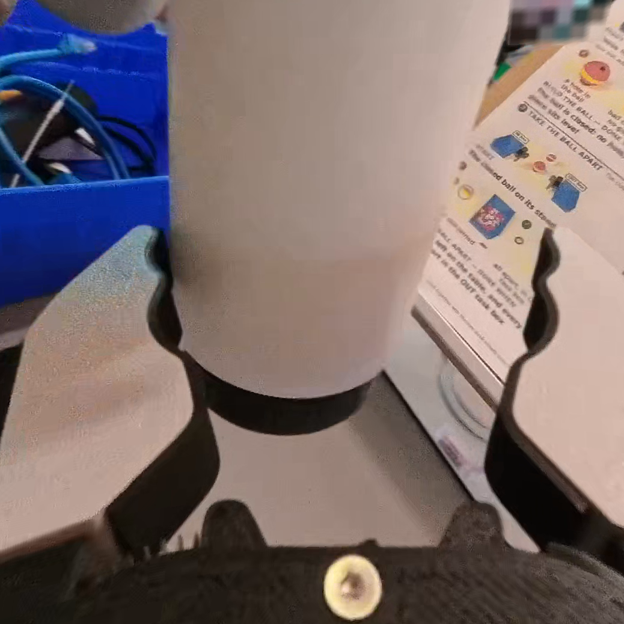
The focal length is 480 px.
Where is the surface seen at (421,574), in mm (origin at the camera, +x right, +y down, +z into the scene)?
(12, 27, 55)

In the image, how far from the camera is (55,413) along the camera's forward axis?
3.10 inches

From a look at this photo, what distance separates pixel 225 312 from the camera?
0.362 feet

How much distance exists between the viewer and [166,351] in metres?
0.087

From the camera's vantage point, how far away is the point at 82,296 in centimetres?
10.0

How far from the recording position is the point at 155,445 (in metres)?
0.073

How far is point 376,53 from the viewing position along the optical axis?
0.228ft

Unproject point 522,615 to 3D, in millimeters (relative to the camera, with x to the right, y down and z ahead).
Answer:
(21, 29, 51)

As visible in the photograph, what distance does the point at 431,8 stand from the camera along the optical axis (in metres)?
0.066

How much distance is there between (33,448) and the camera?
0.244 ft

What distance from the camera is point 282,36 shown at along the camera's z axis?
6.9 centimetres
